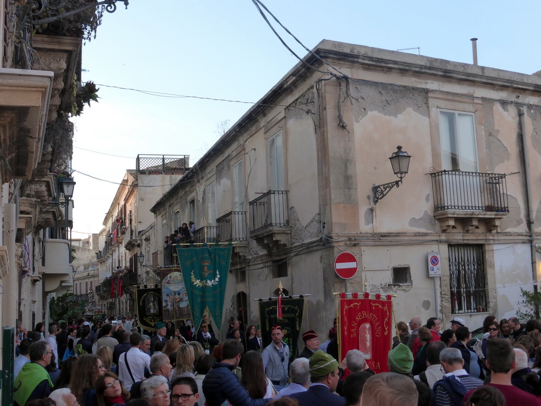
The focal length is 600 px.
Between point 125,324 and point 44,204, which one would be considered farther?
point 125,324

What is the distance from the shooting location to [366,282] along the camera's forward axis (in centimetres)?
1330

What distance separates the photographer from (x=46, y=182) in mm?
12047

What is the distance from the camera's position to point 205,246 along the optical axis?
1705cm

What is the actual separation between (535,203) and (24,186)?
12.2 meters

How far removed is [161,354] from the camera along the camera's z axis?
19.9 feet

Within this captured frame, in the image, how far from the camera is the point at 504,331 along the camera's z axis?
1000 cm

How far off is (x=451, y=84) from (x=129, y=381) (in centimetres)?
1098

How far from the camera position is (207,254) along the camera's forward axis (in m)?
15.0

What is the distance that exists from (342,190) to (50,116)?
6.93m

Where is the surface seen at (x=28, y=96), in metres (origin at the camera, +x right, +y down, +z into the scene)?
(-1.85, -0.81, 4.61)

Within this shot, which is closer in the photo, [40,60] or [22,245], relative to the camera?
[40,60]

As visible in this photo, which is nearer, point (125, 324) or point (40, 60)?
point (40, 60)

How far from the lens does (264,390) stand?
5.11 metres

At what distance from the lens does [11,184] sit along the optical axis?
9.30 meters

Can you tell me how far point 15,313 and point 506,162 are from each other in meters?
12.0

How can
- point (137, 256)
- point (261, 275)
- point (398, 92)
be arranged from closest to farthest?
point (398, 92)
point (261, 275)
point (137, 256)

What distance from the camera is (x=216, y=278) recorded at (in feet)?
48.6

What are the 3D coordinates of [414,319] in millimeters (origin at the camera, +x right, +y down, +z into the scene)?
(2362, 1905, 9883)

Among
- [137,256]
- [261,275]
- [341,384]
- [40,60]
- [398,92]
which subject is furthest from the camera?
[137,256]

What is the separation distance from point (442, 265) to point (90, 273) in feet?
229

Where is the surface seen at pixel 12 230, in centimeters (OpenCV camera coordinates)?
(-376, 40, 884)

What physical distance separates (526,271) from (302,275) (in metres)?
5.59
